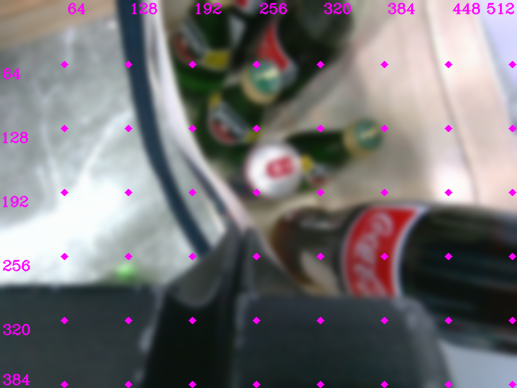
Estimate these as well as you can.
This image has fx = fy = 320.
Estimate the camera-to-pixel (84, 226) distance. 0.34 m
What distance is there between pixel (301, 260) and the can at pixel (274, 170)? 0.10 m
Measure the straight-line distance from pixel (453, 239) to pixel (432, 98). 0.14 m
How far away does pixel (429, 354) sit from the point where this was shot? 0.03 m
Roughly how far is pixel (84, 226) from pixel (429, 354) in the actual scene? 0.38 m
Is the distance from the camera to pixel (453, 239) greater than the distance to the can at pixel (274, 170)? No
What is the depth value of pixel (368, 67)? 0.27 m
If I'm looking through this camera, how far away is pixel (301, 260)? 0.20 m
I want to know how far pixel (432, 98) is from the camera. 0.22 m
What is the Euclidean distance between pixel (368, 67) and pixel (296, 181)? 0.12 m
